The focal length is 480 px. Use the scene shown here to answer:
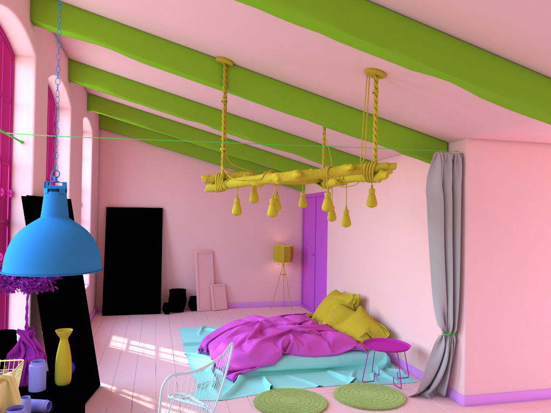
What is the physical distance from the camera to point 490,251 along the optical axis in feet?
17.4

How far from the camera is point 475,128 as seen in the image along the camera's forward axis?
4.87 metres

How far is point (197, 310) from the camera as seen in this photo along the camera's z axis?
1015 cm

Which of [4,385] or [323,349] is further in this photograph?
[323,349]

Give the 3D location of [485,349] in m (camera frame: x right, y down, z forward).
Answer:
(2.32, 1.52, 5.28)

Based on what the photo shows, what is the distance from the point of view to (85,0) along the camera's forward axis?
14.4ft

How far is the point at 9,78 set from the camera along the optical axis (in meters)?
4.63

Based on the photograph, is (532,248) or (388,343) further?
(388,343)

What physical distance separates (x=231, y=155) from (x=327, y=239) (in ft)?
8.22

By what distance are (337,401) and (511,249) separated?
2.60 metres

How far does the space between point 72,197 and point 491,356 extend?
19.3 ft

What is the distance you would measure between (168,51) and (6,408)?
352 centimetres

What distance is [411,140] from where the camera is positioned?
545cm

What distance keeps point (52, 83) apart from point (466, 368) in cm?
605

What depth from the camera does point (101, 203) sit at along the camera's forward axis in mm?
10013

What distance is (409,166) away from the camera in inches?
253

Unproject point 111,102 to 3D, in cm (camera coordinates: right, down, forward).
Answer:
(-285, -190, 830)

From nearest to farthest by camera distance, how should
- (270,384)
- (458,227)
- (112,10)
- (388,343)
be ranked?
(112,10) < (458,227) < (270,384) < (388,343)

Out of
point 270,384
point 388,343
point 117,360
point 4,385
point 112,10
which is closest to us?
point 4,385

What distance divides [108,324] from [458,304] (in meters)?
6.36

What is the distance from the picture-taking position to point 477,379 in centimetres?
525

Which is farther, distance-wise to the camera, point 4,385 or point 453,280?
point 453,280

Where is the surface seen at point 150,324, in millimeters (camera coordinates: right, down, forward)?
(-2330, 2097, 8885)
